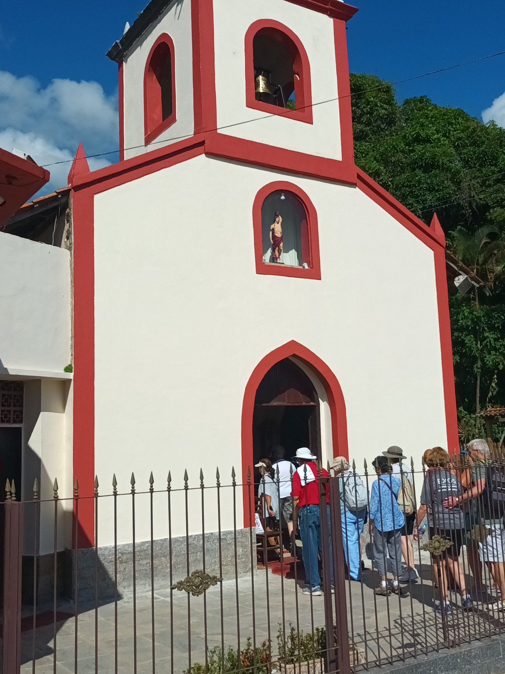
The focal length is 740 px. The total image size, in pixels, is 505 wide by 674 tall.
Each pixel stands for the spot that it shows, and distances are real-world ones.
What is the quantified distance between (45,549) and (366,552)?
415 cm

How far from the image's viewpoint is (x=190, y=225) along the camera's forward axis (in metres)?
10.6

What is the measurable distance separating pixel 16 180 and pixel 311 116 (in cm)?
780

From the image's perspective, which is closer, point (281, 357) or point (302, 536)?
point (302, 536)

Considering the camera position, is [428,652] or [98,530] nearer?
[428,652]

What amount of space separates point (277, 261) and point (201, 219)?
163cm

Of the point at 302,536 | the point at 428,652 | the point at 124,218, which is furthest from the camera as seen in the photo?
the point at 124,218

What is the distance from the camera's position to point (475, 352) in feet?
78.6

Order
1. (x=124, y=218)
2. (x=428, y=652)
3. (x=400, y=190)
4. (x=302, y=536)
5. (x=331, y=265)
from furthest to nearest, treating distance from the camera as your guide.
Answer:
(x=400, y=190)
(x=331, y=265)
(x=124, y=218)
(x=302, y=536)
(x=428, y=652)

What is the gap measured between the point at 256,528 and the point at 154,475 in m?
1.78

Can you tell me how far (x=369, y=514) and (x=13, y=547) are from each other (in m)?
4.57

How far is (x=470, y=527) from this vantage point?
679 centimetres

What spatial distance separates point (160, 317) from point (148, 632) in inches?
163

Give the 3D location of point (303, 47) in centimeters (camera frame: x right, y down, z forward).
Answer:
(89, -502, 1284)

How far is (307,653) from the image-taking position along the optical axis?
5449mm

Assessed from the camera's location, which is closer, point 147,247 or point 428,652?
point 428,652

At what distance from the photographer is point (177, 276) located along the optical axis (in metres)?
10.3

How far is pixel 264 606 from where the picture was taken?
26.8 feet

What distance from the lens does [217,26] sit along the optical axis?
1182 centimetres

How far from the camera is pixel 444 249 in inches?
527

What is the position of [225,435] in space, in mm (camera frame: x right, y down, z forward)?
(-374, 1364, 10323)

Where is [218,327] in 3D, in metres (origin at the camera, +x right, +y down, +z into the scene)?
(-0.47, -0.14, 10.56)

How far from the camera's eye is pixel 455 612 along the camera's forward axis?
21.2 ft
